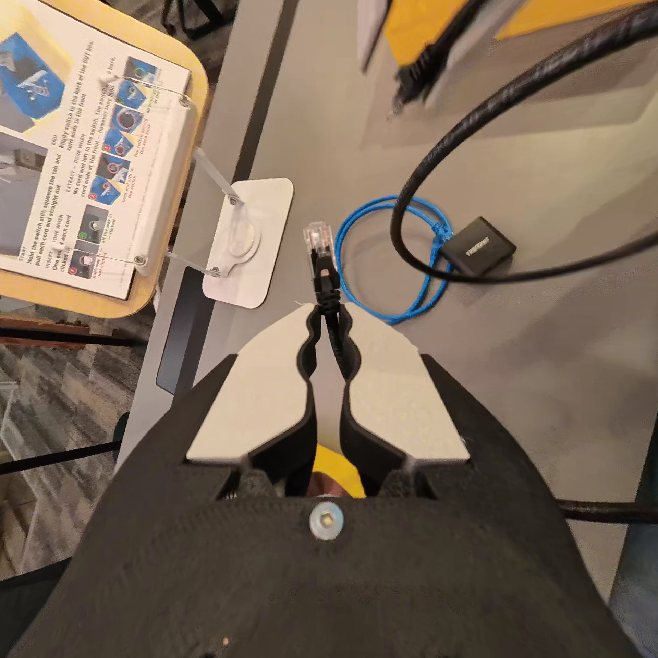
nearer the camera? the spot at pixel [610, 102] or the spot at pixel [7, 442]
The spot at pixel [610, 102].

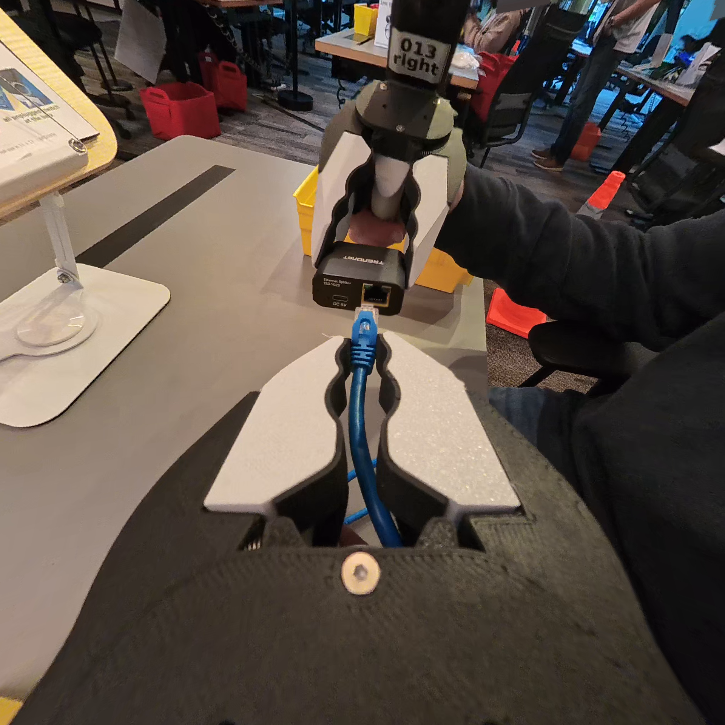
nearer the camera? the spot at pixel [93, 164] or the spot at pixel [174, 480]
The spot at pixel [174, 480].

